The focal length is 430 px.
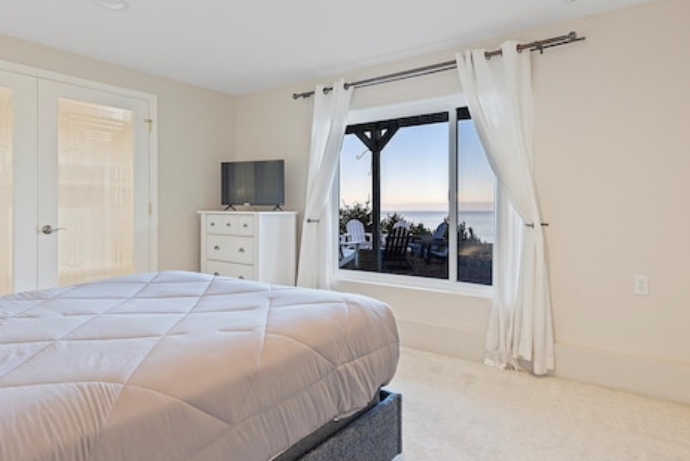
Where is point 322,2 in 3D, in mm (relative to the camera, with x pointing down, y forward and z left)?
(-1412, 2591, 138)

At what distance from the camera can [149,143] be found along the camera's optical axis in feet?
13.3

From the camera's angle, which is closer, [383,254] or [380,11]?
[380,11]

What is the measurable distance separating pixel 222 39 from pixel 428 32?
5.02 ft

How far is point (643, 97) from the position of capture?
260 cm

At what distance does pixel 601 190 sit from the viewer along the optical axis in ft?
9.07

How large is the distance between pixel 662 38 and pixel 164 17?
3.13m

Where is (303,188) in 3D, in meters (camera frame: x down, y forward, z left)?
(-0.43, 4.28, 0.42)

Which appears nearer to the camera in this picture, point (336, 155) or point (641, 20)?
point (641, 20)

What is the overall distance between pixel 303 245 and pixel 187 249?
1.27 meters

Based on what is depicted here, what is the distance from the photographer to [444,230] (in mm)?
3639

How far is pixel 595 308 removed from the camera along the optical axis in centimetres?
281

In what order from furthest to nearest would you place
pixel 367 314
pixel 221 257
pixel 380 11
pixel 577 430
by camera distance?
pixel 221 257 > pixel 380 11 > pixel 577 430 > pixel 367 314

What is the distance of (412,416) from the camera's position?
2361 mm

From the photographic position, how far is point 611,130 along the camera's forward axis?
107 inches

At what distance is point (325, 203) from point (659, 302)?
2644mm

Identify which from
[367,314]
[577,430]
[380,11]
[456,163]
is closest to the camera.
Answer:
[367,314]

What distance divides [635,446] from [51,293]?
2.82m

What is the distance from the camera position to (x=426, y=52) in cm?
341

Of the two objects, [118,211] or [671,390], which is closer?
[671,390]

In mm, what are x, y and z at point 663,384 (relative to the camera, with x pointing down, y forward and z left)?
(893, 2559, -1868)

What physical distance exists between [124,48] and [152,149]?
982 millimetres

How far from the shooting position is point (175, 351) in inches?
47.4
